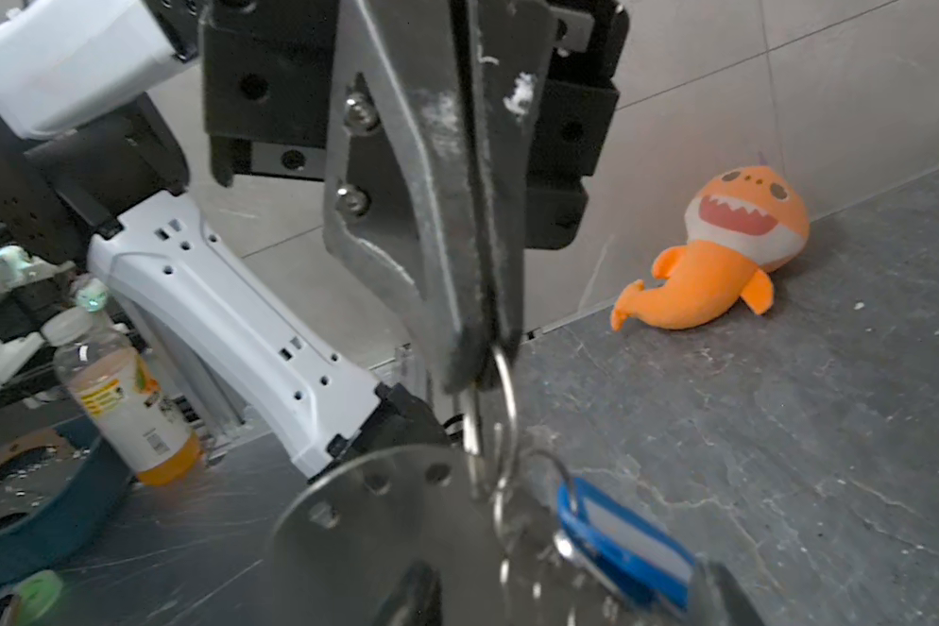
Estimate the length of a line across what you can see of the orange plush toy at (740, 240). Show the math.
Physical size ≈ 18.0 cm
Endpoints: (673, 329), (784, 184)
Apparent size = √((784 - 673)² + (329 - 184)²) = 183 px
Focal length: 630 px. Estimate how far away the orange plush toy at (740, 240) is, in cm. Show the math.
Depth = focal length × physical size / apparent size = 630 × 18.0 / 183 = 62.0 cm
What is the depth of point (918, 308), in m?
0.575
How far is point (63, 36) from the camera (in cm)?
31.0
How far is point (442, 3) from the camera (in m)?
0.134
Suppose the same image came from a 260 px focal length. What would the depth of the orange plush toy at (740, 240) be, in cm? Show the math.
Depth = focal length × physical size / apparent size = 260 × 18.0 / 183 = 25.6 cm
